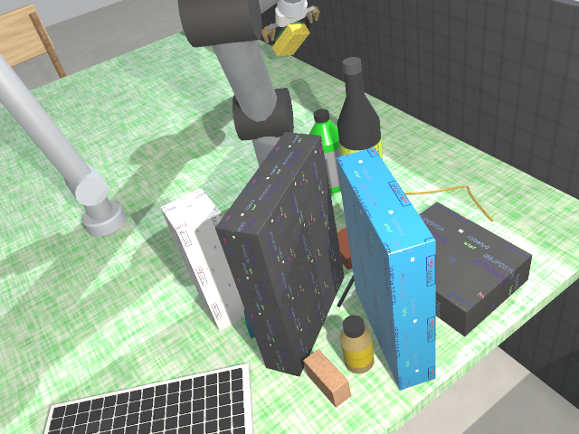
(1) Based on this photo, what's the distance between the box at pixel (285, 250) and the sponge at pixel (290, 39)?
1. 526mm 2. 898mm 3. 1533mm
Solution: 2
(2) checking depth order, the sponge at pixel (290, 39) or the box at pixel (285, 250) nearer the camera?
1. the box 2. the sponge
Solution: 1
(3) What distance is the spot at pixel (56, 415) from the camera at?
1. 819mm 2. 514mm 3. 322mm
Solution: 1
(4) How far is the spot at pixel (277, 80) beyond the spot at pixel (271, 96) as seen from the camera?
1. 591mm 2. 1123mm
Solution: 1
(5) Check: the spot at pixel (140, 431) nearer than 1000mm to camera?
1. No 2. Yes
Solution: 2
